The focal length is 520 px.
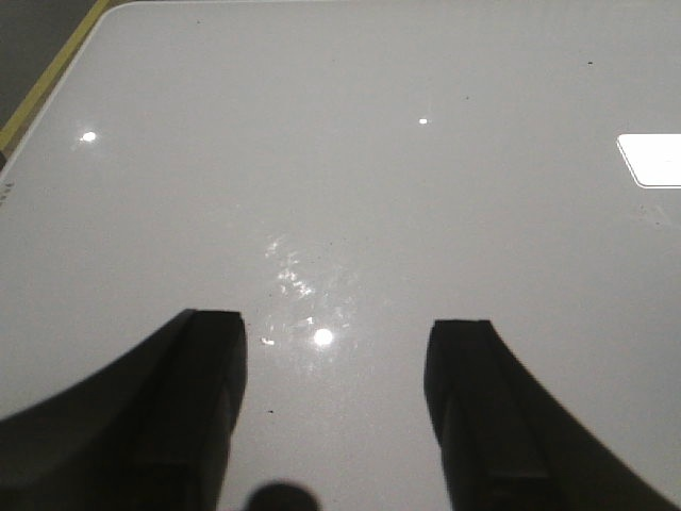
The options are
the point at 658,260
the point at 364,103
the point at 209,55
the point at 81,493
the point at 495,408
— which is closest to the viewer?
the point at 81,493

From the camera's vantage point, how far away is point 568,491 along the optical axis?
0.07 meters

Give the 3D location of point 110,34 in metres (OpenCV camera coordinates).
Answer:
(-0.308, -0.262, 0.700)

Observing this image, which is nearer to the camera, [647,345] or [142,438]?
[142,438]

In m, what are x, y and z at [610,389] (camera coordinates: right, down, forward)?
(0.179, 0.104, 0.350)

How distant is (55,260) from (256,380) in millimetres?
212

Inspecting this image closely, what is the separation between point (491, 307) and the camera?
1.295 feet

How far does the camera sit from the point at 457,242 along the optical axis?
1.441 ft

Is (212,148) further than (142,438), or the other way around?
(212,148)

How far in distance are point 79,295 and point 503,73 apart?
0.50 metres

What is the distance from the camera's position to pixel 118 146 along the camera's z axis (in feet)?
1.77

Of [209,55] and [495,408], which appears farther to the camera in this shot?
[209,55]

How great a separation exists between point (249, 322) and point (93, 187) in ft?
0.74

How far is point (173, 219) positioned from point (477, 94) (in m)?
0.35

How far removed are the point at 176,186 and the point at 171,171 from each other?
0.02m

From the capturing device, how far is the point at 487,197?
474mm

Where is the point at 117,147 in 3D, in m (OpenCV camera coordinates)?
(-0.230, -0.087, 0.539)

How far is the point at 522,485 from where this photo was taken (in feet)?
0.23

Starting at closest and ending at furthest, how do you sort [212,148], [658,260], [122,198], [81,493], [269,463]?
[81,493] < [269,463] < [658,260] < [122,198] < [212,148]

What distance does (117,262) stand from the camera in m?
0.43

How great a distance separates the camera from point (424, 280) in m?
0.41

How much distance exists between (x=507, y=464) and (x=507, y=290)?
0.35 m

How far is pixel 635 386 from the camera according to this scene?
0.35m
